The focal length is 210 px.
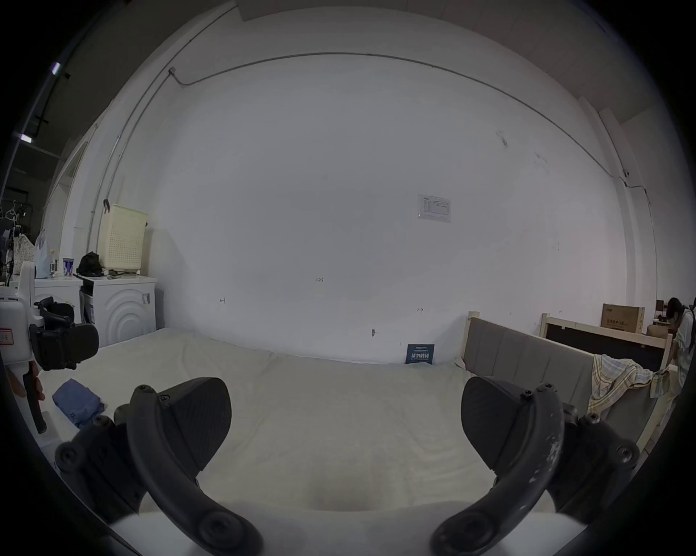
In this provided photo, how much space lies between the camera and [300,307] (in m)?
1.170

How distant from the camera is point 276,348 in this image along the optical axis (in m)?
1.165

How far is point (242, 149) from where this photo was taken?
1171mm

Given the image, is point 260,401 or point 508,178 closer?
point 260,401

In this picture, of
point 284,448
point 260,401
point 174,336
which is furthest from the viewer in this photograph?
point 174,336

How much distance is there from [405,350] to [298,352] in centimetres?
65.0

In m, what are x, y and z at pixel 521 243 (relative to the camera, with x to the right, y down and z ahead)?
(1.291, -0.265, 1.164)

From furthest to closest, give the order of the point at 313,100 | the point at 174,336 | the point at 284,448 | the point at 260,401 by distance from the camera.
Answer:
the point at 313,100
the point at 174,336
the point at 260,401
the point at 284,448

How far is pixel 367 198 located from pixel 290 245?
0.538 m

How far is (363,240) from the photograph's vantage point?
3.851ft

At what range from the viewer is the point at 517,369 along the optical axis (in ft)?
1.956

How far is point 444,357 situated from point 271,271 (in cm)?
120.6

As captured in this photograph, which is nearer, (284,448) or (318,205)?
(284,448)

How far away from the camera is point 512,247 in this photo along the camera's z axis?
116.5 centimetres

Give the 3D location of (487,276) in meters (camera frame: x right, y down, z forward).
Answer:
(0.924, -0.017, 1.168)

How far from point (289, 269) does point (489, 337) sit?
45.67 inches

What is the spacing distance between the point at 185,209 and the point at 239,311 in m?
0.906

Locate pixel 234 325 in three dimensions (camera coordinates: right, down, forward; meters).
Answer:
(-0.731, 0.302, 1.171)

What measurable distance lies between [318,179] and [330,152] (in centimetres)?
21.3

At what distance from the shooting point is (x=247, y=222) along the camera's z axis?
117.7cm

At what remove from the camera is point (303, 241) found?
1.175 meters

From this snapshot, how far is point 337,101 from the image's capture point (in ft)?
3.799

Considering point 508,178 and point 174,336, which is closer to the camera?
point 174,336
